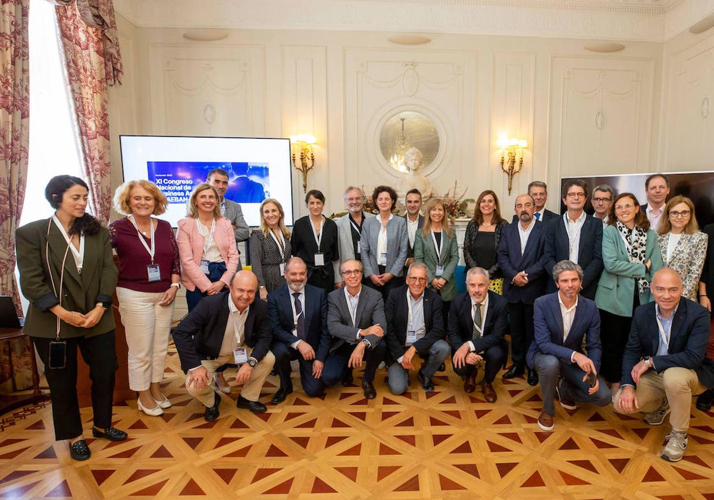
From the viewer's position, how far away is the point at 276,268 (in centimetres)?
364

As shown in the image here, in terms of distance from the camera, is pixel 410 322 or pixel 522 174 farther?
pixel 522 174

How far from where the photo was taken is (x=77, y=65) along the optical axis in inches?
165

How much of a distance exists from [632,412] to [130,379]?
11.1 ft

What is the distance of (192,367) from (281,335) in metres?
0.70

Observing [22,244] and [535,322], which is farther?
[535,322]

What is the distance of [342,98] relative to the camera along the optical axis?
5961 mm

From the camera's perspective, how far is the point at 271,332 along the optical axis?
3.12m

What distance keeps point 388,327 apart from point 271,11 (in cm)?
489

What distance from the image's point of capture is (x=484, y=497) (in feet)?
6.93

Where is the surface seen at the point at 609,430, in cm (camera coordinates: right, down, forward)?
(170, 122, 273)

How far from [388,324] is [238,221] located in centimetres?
175

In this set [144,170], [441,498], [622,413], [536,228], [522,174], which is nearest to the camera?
[441,498]

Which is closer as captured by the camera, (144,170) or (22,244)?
(22,244)

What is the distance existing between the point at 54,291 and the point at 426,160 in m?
5.07

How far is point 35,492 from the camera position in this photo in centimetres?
218

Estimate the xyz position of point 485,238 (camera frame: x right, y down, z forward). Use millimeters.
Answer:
(1188, -107, 3734)

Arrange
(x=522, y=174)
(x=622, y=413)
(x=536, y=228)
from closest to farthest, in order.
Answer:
(x=622, y=413) → (x=536, y=228) → (x=522, y=174)

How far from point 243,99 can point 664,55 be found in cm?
645

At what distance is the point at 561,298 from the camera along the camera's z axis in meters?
2.87

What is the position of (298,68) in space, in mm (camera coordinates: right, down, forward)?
(-837, -2621, 5840)

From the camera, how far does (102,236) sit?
250cm

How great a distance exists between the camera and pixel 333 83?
19.4 ft
